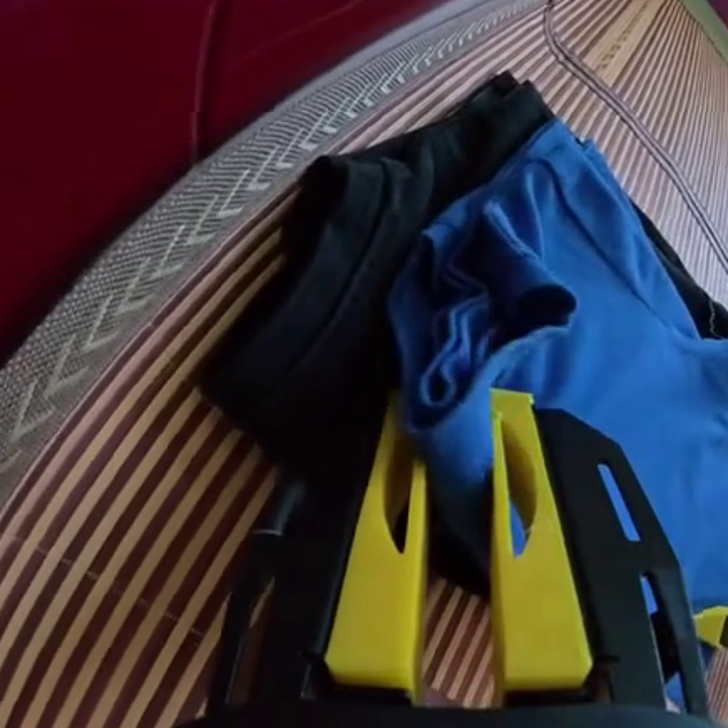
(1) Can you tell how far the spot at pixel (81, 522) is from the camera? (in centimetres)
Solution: Close to 19.6 cm.
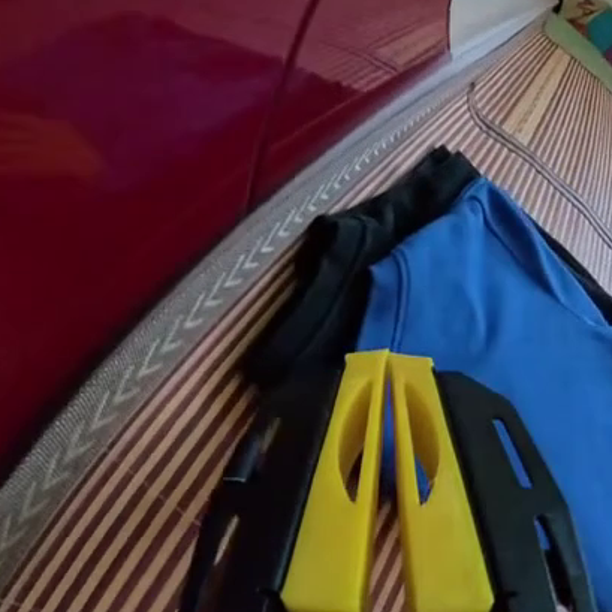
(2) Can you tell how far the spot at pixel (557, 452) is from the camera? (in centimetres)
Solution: Close to 35.0 cm.
